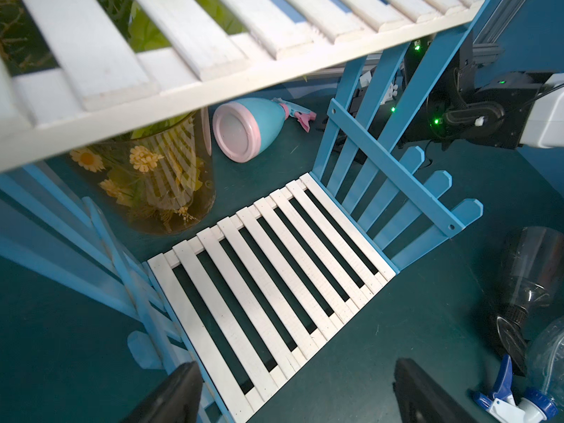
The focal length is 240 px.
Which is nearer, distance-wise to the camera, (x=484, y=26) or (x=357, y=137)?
(x=357, y=137)

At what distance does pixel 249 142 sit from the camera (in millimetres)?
364

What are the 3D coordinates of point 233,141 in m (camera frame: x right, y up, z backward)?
(-0.075, 0.103, -0.382)

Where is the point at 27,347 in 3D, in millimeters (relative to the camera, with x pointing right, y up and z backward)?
(-261, -131, -260)

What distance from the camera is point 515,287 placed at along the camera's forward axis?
0.307 metres

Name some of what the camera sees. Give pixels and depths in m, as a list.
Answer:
- amber vase [154,183]: 0.252 m

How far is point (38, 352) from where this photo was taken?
0.847ft

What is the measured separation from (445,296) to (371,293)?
0.412 feet

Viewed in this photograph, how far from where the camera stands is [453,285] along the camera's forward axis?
345mm

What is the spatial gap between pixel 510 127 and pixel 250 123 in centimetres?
30.3

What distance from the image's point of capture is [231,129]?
1.228ft

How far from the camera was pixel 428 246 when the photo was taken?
0.881ft

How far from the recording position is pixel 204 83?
0.077 metres

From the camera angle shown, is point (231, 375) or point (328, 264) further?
point (328, 264)

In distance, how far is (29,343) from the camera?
261 millimetres

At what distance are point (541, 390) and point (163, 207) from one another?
0.500 m

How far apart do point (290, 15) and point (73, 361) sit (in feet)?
1.148

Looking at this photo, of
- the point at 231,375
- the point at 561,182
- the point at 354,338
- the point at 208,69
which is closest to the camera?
the point at 208,69
